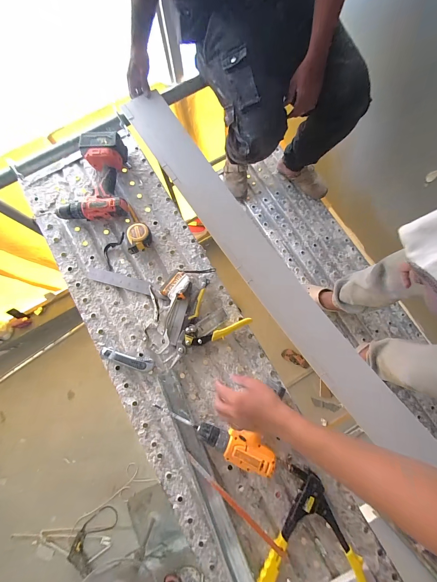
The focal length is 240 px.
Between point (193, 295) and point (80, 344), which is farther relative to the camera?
point (80, 344)

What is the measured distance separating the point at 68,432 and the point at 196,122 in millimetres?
2502

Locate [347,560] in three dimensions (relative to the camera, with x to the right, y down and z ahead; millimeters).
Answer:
(278, 580, 519)

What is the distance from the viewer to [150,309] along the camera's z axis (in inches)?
25.80

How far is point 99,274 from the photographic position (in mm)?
683

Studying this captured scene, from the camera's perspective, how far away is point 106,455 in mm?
2060

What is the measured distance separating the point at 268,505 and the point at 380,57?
1.381 metres

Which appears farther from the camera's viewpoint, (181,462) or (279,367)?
(279,367)

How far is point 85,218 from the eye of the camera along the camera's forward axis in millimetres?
699

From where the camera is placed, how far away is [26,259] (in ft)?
4.798

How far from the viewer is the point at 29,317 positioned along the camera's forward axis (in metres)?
2.025

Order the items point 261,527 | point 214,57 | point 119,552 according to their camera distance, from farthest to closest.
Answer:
1. point 119,552
2. point 214,57
3. point 261,527

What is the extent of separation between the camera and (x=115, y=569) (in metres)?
1.412

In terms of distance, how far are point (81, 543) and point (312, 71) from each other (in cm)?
315.5

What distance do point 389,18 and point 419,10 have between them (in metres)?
0.083

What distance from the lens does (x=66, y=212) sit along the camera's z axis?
67.7cm

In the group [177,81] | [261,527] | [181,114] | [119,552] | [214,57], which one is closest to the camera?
[261,527]

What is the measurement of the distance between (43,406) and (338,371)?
8.117 feet

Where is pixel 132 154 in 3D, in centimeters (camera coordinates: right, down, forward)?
(-26.7, -42.6, 75.3)

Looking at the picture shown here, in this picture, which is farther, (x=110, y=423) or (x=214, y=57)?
(x=110, y=423)

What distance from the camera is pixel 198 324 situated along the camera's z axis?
633mm

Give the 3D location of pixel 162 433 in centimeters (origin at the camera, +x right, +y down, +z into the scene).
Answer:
(-13.9, 35.6, 60.3)

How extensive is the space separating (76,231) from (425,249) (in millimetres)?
791
